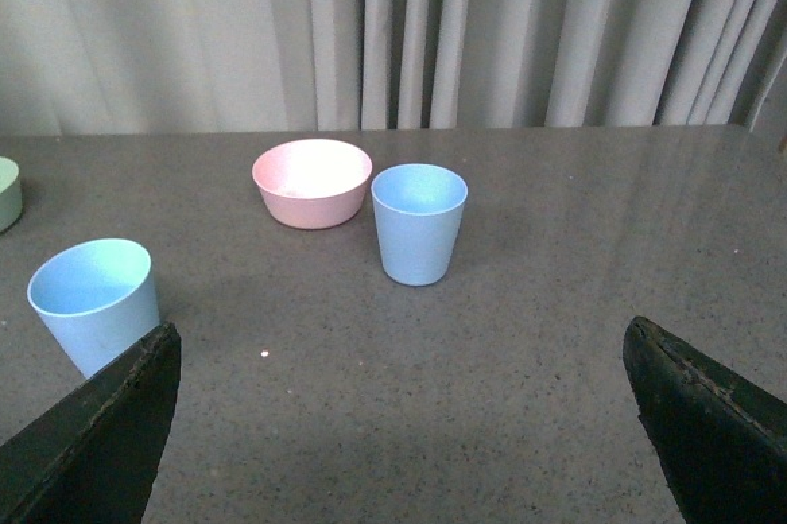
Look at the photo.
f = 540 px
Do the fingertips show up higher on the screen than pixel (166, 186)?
no

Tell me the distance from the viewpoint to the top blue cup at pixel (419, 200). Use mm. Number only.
468

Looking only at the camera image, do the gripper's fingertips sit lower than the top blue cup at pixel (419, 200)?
yes

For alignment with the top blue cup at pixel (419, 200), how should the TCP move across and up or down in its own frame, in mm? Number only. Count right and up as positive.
46, -154

